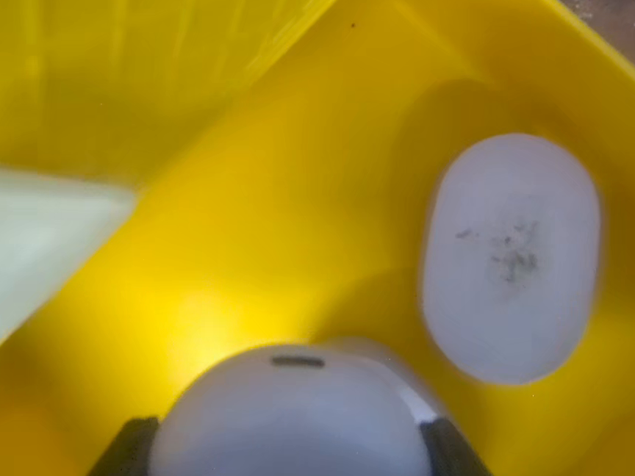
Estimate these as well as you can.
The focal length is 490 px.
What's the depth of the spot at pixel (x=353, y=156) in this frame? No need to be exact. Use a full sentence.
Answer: The spot at pixel (x=353, y=156) appears at a camera distance of 15 centimeters.
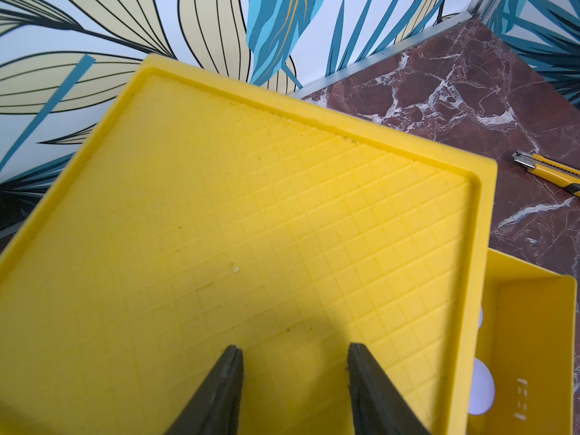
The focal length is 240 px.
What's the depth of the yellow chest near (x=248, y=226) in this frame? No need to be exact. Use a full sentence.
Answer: The yellow chest near (x=248, y=226) appears at a camera distance of 12 centimeters.
